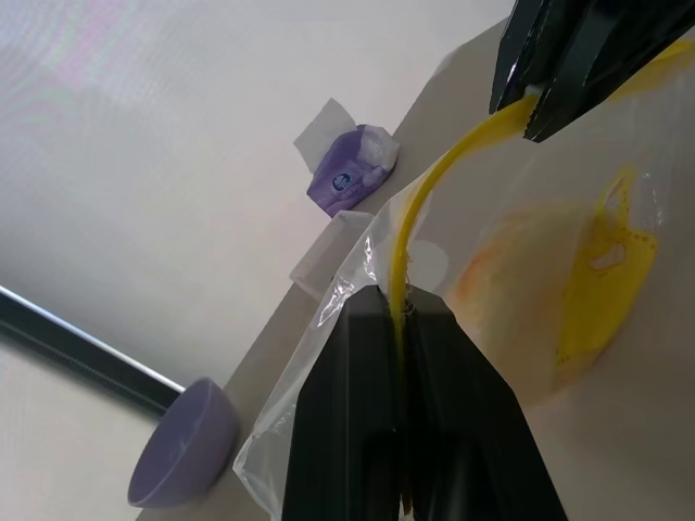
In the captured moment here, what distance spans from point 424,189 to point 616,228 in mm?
151

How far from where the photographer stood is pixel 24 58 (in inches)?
25.63

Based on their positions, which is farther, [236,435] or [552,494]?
[236,435]

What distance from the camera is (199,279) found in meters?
0.816

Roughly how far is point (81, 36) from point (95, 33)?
20 mm

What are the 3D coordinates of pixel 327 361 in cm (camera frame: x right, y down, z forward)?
(-0.3, 1.6, 7.0)

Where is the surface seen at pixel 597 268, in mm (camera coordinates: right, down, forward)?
(113, 3, 192)

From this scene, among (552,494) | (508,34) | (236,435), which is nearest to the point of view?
(552,494)

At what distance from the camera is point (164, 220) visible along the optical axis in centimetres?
77.7

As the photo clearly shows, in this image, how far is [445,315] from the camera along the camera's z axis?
0.247ft

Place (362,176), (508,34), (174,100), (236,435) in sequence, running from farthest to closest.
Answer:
(174,100) → (362,176) → (236,435) → (508,34)

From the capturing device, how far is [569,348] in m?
0.192

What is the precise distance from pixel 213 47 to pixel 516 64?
781 millimetres

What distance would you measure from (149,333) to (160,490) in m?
0.444

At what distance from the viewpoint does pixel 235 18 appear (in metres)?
0.745

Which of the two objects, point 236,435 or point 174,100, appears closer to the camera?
point 236,435

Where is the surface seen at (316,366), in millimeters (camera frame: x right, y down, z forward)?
(-5, 17, 69)

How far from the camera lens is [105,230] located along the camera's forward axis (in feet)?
2.451

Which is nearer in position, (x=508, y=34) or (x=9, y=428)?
(x=508, y=34)

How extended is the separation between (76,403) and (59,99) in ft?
1.662

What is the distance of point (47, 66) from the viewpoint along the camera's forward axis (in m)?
0.665

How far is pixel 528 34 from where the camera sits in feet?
0.299

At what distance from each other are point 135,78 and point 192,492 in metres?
0.645
